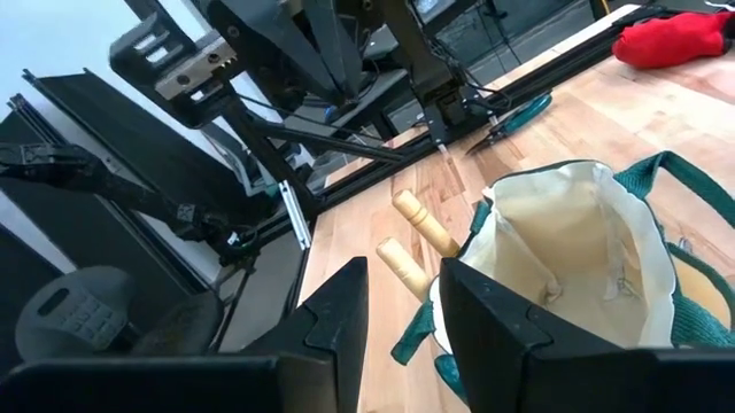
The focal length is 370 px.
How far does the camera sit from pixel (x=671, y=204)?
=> 37.0 cm.
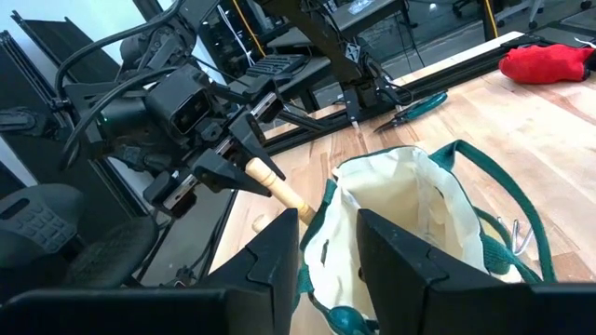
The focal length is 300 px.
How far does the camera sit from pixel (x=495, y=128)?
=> 50.8 cm.
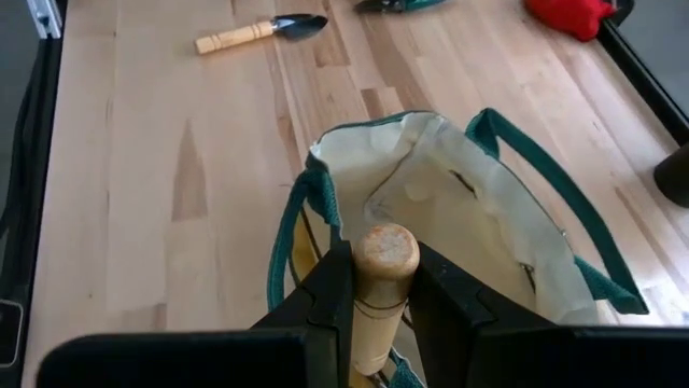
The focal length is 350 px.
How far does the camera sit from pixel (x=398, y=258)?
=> 8.7 cm.
